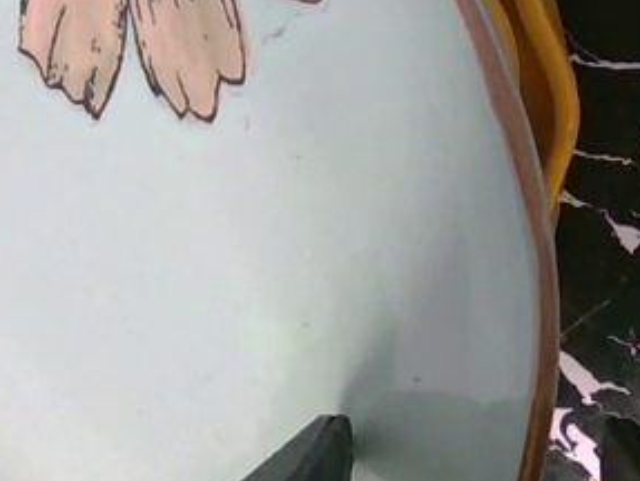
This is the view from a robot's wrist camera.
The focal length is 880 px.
**Give a pixel on the mint plate, and its distance along the optical axis in centimeters.**
x=99, y=275, 19.1 centimeters

**Order point x=594, y=246 and point x=464, y=261 by distance to the camera: which is closest?**
Point x=464, y=261.

